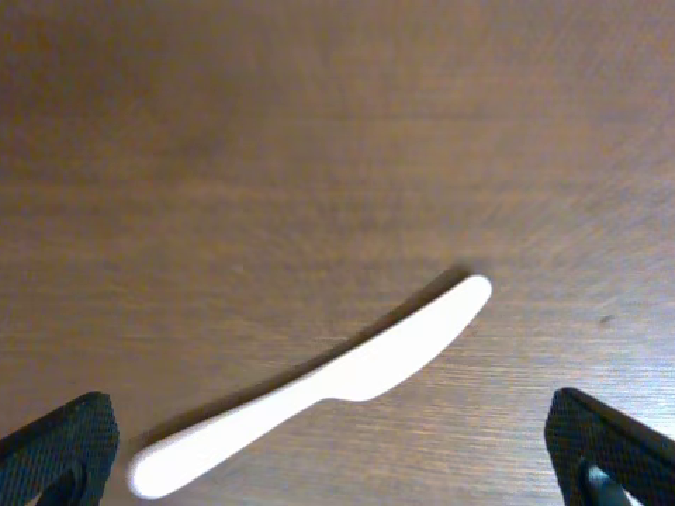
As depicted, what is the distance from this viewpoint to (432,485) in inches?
7.97

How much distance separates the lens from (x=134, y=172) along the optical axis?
0.204 metres

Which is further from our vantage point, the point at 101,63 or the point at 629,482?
the point at 101,63

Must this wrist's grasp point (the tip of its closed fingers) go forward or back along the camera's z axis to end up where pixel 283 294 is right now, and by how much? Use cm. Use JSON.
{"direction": "forward", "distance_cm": 10.7}

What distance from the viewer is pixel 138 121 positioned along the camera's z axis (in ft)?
0.666

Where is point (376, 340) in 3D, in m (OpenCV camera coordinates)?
(0.017, 0.038, 0.198)

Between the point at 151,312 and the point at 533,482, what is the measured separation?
0.613 feet

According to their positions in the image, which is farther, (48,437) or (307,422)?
(307,422)

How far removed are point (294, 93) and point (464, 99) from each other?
7.3cm

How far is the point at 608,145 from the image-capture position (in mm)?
192

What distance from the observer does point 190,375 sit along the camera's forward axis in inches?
8.12

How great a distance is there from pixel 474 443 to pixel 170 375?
0.457ft

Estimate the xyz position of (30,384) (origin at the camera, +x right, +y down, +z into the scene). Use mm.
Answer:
(-144, 62, 211)

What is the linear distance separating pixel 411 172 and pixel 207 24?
0.363ft

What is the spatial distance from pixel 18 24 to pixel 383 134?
0.566 ft

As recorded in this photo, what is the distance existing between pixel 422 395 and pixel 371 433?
28 mm

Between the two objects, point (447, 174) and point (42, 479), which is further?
point (447, 174)

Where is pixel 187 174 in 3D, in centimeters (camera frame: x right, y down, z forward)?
(-6.7, -3.5, 20.3)

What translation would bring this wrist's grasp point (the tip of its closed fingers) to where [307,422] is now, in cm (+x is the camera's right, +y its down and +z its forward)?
(-1.2, 4.2, 10.9)

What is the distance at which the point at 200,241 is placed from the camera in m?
0.204

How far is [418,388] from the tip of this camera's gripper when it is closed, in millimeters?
115

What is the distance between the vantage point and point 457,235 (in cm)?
19.7

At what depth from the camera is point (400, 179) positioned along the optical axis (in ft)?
0.649

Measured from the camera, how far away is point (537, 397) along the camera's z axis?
0.198 metres

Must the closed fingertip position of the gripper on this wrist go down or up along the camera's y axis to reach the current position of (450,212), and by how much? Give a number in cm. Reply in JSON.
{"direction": "up", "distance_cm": 5.1}
